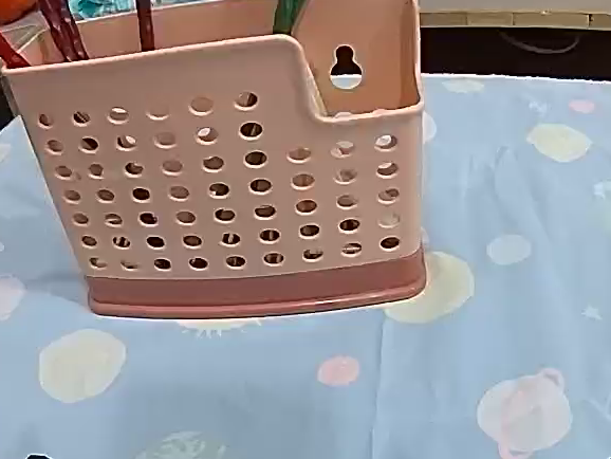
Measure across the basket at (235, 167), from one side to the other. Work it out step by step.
Actual span ~ 15.8 cm
Edge pixels: (207, 1), (233, 317)
Span in pixels = sqrt((233 - 207)**2 + (317 - 1)**2) = 317 px
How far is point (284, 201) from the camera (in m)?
0.293
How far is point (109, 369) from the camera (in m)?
0.313
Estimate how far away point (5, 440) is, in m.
0.287
